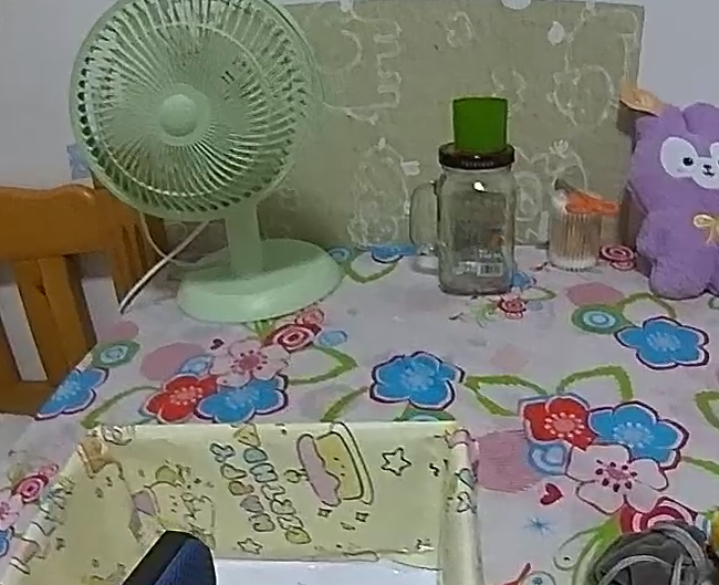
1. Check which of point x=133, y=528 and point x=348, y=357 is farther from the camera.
In terms of distance to the camera, between point x=133, y=528 and point x=348, y=357 the larger belongs to point x=348, y=357.
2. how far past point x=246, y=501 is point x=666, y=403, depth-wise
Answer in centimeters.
Taking point x=246, y=501 as the reference, point x=666, y=403 is farther away by 13.0 cm.
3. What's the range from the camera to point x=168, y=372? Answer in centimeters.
Seen from the camera, point x=168, y=372 lies at a depth of 56.9 cm.
